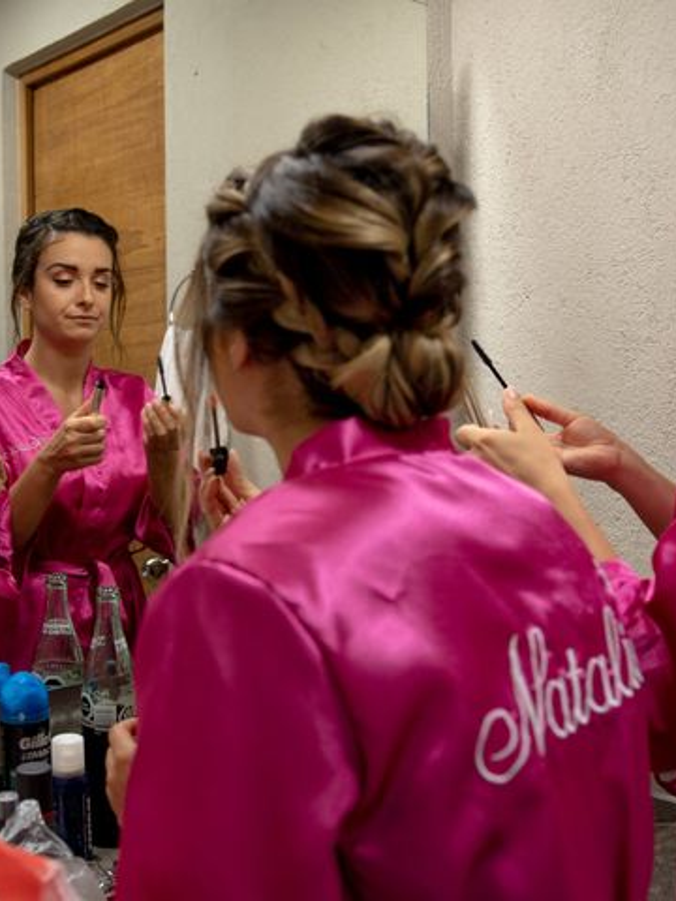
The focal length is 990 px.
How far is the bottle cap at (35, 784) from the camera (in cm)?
112.9
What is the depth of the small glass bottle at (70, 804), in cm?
111.0
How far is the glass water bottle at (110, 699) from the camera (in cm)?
127.3
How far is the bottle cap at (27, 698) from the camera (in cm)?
125.0
